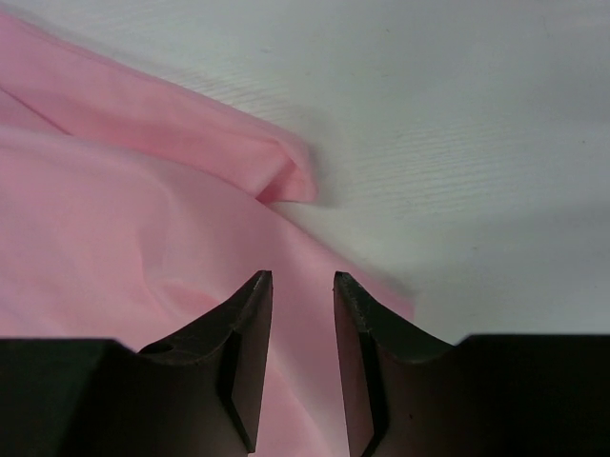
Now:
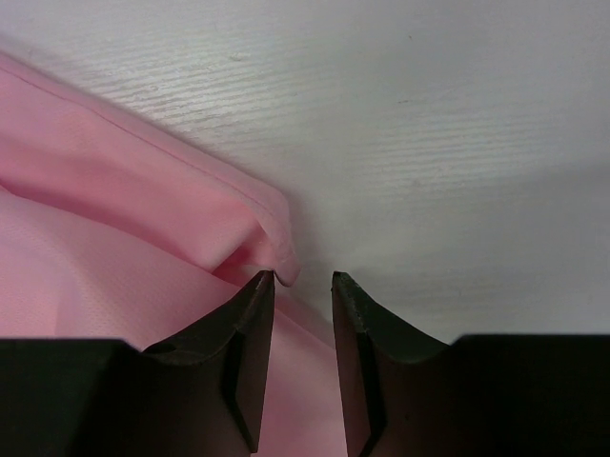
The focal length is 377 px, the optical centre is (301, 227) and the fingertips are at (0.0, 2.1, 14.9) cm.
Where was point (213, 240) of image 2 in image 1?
[254, 174]
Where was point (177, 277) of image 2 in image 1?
[233, 199]
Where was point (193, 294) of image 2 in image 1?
[243, 213]
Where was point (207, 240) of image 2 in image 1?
[250, 174]
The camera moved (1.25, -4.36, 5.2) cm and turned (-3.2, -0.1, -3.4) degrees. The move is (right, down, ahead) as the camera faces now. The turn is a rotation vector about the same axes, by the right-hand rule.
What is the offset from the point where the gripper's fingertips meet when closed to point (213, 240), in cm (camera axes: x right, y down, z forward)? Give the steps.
Match in image 1: (254, 174)
Lens distortion: small
With the camera's turn undone = (254, 174) rotated by (3.2, 0.1, 3.4) degrees = (258, 150)
Parallax in y = 150 - 240 = -90 px
Pixels from centre = 150 - 227 = -77 px
Depth = (focal length * move down - pixels from centre * move ahead) / parallax = (377 * (-4.36) - (-77) * 5.2) / (-90) = (-1643.72 - (-400.4)) / (-90) = -1243.32 / (-90) = 13.8 cm
Right of the camera = (x - centre x) * depth / focal length = (213 - 301) * 13.8 / 377 = -3.2 cm
Down from the camera = (y - centre y) * depth / focal length = (240 - 227) * 13.8 / 377 = 0.5 cm
Offset = (right, down, depth) - fingertips = (-3.2, 0.5, 13.8) - (0.0, 2.1, 14.9) = (-3.2, -1.6, -1.1) cm
Between the fingers? no
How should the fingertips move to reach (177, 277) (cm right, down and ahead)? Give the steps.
Match in image 1: (233, 199)
Lens distortion: small
With the camera's turn undone = (233, 199) rotated by (3.2, 0.1, 3.4) degrees = (236, 174)
Parallax in y = 174 - 277 = -103 px
Pixels from centre = 174 - 227 = -53 px
Depth = (focal length * move down - pixels from centre * move ahead) / parallax = (377 * (-4.36) - (-53) * 5.2) / (-103) = (-1643.72 - (-275.6)) / (-103) = -1368.12 / (-103) = 13.3 cm
Right of the camera = (x - centre x) * depth / focal length = (177 - 301) * 13.3 / 377 = -4.4 cm
Down from the camera = (y - centre y) * depth / focal length = (277 - 227) * 13.3 / 377 = 1.8 cm
Offset = (right, down, depth) - fingertips = (-4.4, 1.8, 13.3) - (0.0, 2.1, 14.9) = (-4.4, -0.3, -1.6) cm
Between the fingers? maybe
